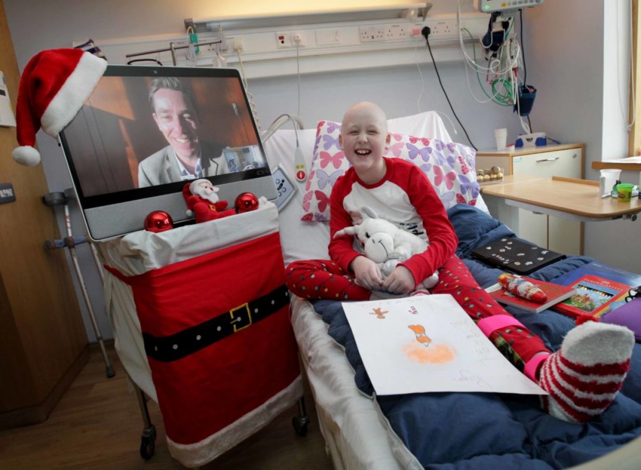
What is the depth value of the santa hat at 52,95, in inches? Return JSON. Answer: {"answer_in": 50}
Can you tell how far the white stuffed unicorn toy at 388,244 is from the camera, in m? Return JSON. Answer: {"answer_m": 1.45}
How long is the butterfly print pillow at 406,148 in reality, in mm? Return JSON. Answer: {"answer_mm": 635}
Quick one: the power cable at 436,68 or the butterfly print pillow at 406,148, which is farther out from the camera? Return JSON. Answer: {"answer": "power cable"}
